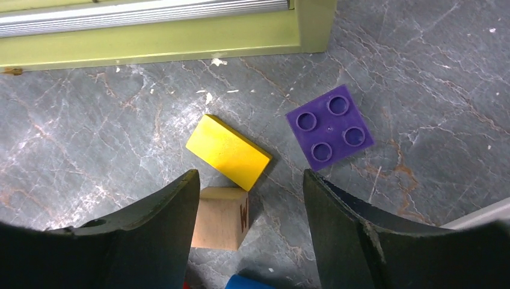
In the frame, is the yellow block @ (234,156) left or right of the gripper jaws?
left
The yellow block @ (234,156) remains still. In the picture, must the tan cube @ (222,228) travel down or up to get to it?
up
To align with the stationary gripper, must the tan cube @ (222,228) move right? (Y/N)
Y
